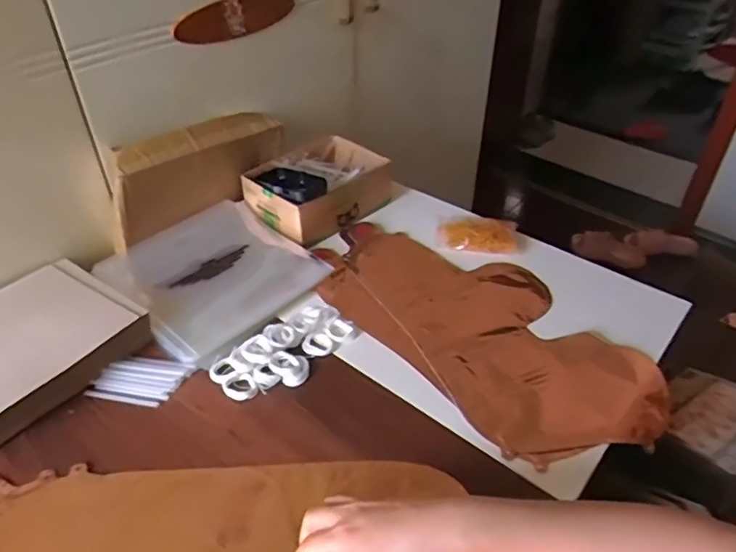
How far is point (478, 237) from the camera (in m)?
0.77
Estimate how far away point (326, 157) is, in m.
0.78
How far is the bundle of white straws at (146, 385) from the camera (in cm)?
59.1
